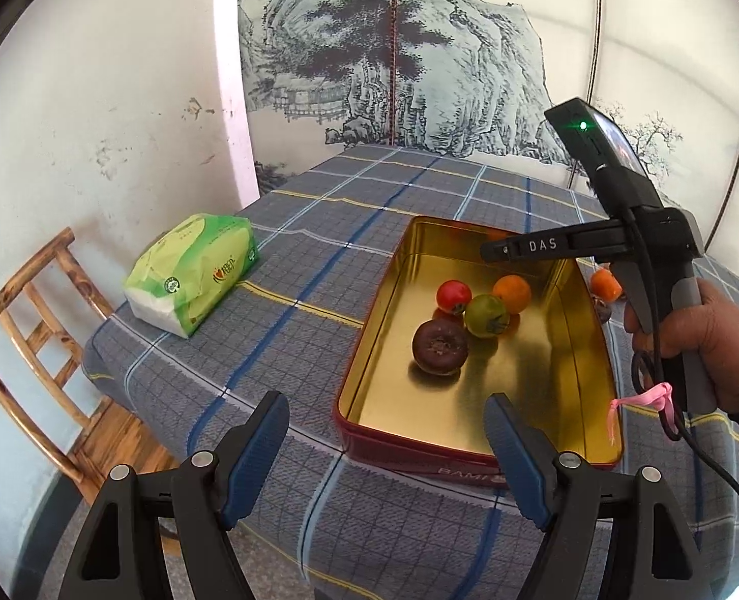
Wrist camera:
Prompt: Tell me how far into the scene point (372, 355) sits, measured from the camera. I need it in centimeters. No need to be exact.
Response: 24

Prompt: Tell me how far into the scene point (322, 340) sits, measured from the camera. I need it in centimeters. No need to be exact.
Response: 26

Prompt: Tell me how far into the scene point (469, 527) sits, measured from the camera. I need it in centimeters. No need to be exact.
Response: 14

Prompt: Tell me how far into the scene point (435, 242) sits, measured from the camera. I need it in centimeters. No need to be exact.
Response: 33

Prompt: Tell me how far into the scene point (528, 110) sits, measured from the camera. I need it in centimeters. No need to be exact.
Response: 59

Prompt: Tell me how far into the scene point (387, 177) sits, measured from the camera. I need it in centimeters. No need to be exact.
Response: 54

